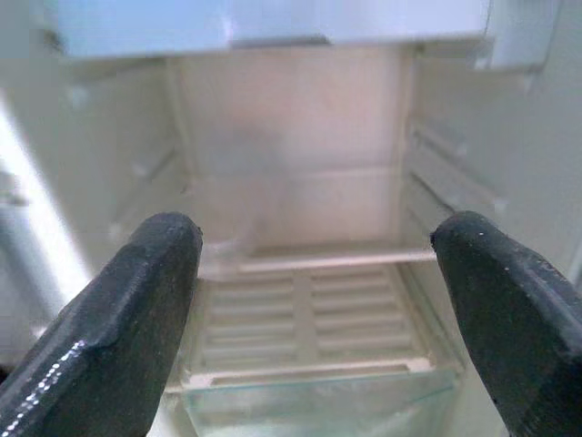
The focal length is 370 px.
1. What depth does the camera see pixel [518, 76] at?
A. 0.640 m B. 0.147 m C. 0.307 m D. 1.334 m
C
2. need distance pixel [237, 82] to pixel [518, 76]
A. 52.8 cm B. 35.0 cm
B
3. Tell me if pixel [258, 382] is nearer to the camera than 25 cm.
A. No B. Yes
A
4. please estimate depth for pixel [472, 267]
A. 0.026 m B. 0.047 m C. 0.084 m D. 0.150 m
C
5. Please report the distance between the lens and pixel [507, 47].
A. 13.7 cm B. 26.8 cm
B
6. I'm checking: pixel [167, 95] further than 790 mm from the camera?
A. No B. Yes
A
